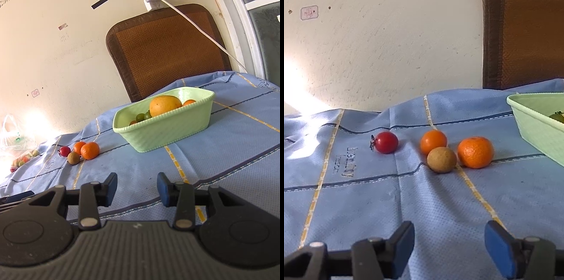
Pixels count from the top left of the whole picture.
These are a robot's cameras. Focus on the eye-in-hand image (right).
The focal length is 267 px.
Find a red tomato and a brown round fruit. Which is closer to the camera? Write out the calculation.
Red tomato: at (387, 142), depth ≈ 30.8 cm
Brown round fruit: at (442, 160), depth ≈ 25.9 cm
Depths: 25.9 < 30.8
Closer: brown round fruit
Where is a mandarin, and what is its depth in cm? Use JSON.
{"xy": [476, 153], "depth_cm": 26.5}
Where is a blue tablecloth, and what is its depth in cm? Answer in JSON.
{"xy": [361, 205], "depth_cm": 22.0}
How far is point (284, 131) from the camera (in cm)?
39.6
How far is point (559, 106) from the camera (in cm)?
38.5
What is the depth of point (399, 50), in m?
0.442
